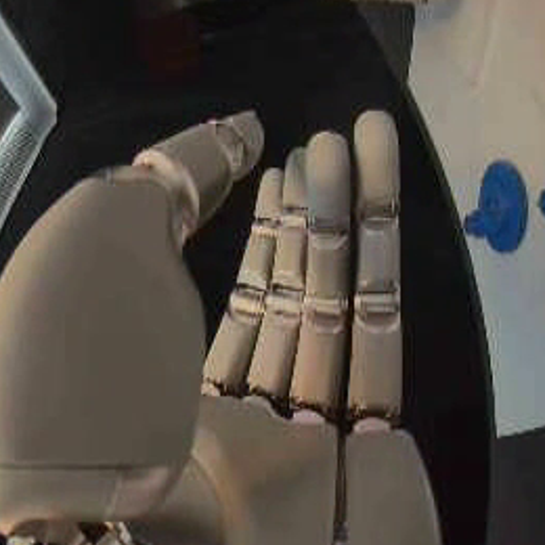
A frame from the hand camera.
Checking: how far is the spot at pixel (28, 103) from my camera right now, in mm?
1012 millimetres

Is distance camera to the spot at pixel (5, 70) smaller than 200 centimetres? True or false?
True

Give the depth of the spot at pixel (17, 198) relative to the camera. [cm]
102.0 centimetres

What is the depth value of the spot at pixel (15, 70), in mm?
896 millimetres

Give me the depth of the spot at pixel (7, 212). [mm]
982 millimetres

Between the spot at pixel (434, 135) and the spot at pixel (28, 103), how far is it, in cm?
177.4 centimetres

